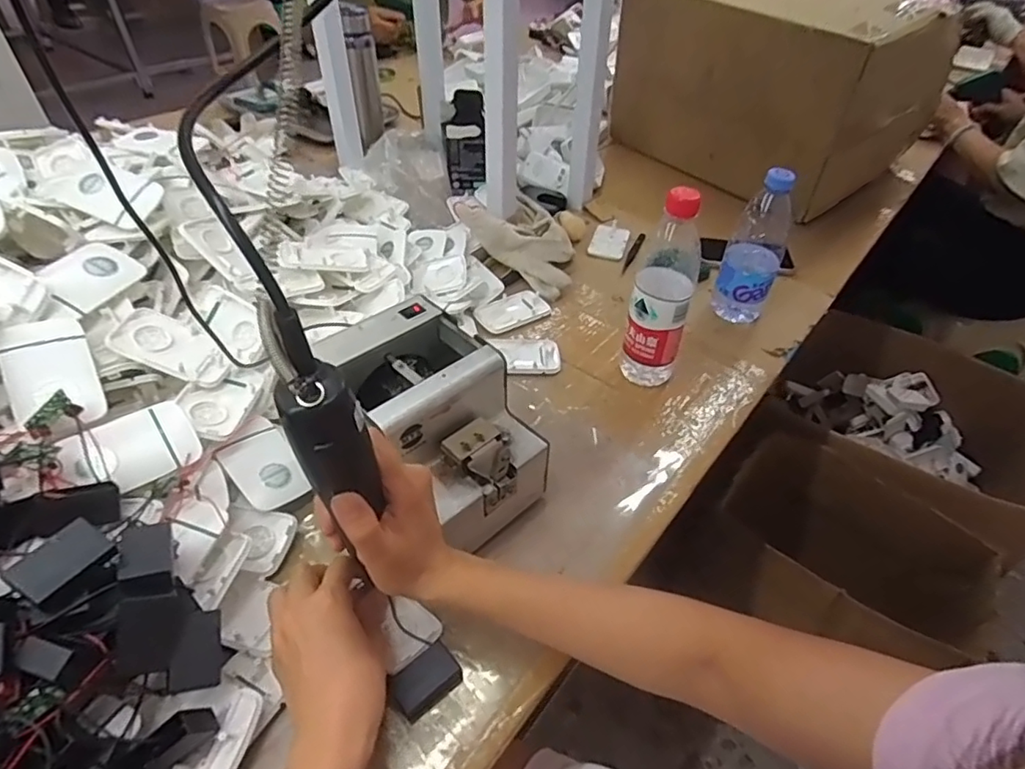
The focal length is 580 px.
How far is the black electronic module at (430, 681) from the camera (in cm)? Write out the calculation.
Edge pixels: (393, 707), (455, 657)
Real span ≈ 5.9 cm
Span in pixels = √((455 - 393)² + (707 - 657)²) = 80 px
Distance = focal length × real span / span in pixels = 580 × 5.9 / 80 = 42.8 cm
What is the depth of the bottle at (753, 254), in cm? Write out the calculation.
Edge pixels: (782, 167), (731, 322)
Real span ≈ 20.4 cm
Span in pixels = √((782 - 731)² + (322 - 167)²) = 163 px
Distance = focal length × real span / span in pixels = 580 × 20.4 / 163 = 72.6 cm
